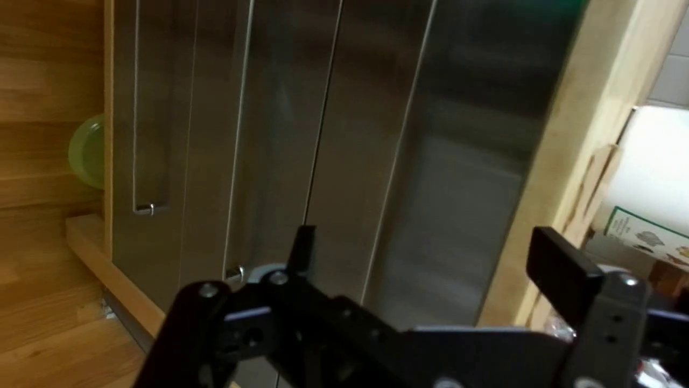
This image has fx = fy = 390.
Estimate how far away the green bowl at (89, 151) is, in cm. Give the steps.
Real size ≈ 13.9 cm
Opposite edges: (86, 120), (86, 184)
Size in pixels = 184 - 120 = 64 px
Depth = focal length * real size / size in pixels = 390 * 13.9 / 64 = 84.7 cm
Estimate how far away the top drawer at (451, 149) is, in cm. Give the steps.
Real size ≈ 9.4 cm
Opposite edges: (405, 134), (526, 175)
Size in pixels = sqrt((526 - 405)^2 + (175 - 134)^2) = 128 px
Depth = focal length * real size / size in pixels = 390 * 9.4 / 128 = 28.6 cm
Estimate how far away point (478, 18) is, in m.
0.262
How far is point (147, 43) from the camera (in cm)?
54.3
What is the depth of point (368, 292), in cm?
34.9
